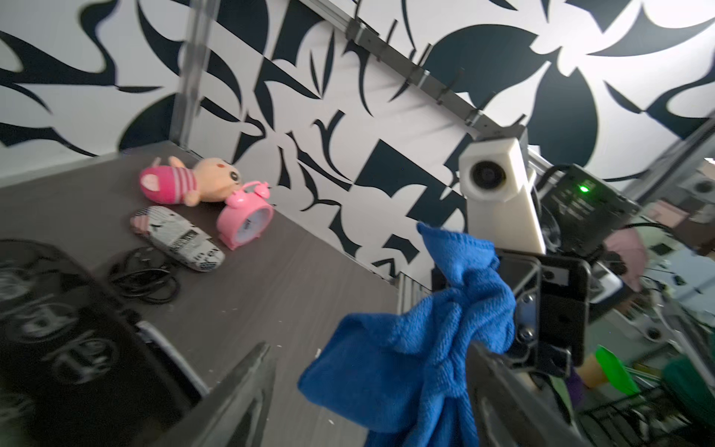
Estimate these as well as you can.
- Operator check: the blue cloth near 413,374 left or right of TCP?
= right
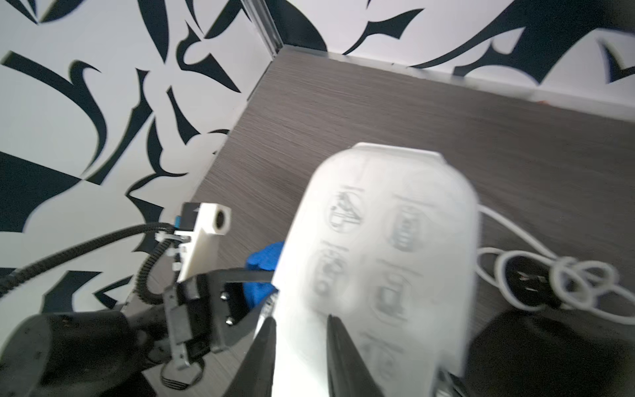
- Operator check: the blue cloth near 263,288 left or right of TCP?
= left
